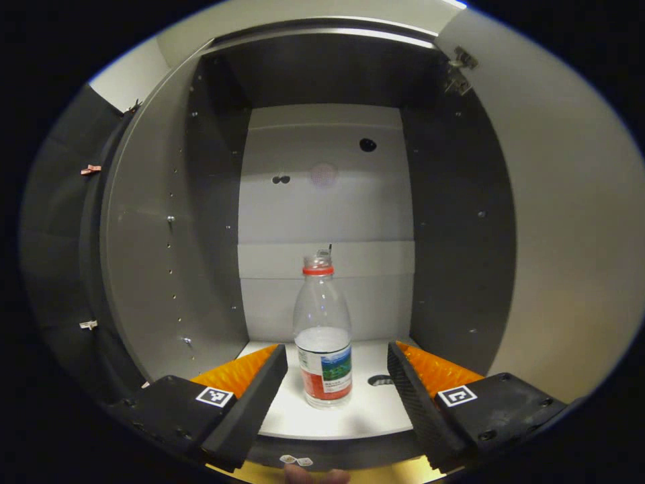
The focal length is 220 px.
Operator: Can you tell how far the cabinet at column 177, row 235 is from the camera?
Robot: 21.5 centimeters
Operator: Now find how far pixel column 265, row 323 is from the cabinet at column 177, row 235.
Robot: 28.2 centimeters
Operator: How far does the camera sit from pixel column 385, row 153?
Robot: 41.6 centimeters
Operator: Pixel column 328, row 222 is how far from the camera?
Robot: 41.0 centimeters
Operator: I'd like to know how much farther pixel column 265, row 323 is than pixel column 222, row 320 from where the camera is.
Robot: 9.4 centimeters
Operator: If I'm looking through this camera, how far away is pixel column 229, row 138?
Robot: 33.4 centimeters
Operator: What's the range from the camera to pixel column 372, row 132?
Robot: 41.6 centimeters
